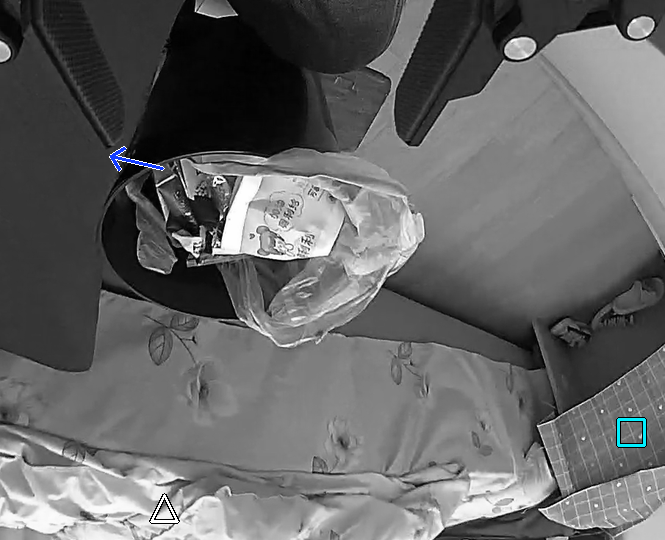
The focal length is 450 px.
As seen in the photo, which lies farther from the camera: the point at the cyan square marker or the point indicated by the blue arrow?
the point at the cyan square marker
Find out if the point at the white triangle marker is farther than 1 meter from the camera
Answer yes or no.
no
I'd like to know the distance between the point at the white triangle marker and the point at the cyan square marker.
1.323 meters
